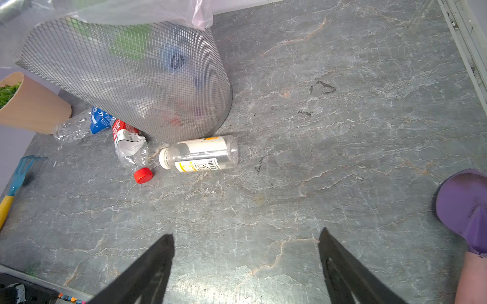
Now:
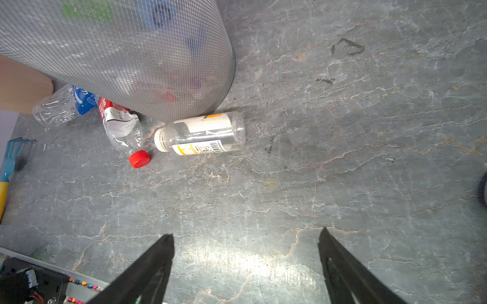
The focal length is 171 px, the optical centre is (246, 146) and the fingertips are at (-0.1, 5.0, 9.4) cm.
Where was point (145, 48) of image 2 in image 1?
[162, 84]
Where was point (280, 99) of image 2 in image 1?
[268, 127]
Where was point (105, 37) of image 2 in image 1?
[136, 76]
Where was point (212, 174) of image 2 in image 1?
[208, 190]
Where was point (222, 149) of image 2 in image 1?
[217, 167]
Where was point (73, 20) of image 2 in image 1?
[117, 66]
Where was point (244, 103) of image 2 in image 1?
[238, 129]
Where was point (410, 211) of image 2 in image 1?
[378, 223]
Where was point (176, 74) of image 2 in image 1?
[183, 104]
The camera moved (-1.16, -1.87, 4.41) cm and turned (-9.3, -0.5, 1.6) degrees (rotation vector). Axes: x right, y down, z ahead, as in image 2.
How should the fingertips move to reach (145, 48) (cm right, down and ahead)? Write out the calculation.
In image 1: (162, 84)
Lens distortion: small, but non-square pixels can throw off triangulation
Estimated depth ≈ 17.4 cm
Right of the camera ≈ -10.3 cm
Down from the camera ≈ -9.4 cm
Offset = (right, down, depth) - fingertips = (-10.3, -9.4, 17.4) - (-0.1, 5.0, 9.4) = (-10.2, -14.4, 8.0) cm
Would the fingertips close on that exact spot? no
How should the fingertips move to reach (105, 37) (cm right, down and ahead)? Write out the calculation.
In image 1: (136, 76)
Lens distortion: small
Without the rotation = (136, 76) rotated by (9.3, 0.5, -1.6) degrees = (127, 45)
Disparity in x = 127 - 105 = 22 px
Pixels from centre = 127 - 246 = -119 px
Depth = (focal length × move right - pixels from centre × move ahead) / disparity = (171 × (-1.16) - (-119) × 4.41) / 22 = (-198.36 - (-524.79)) / 22 = 326.43 / 22 = 14.8 cm
Right of the camera ≈ -12.2 cm
Down from the camera ≈ -8.9 cm
Offset = (right, down, depth) - fingertips = (-12.2, -8.9, 14.8) - (-0.1, 5.0, 9.4) = (-12.1, -13.9, 5.4) cm
Would the fingertips close on that exact spot? no
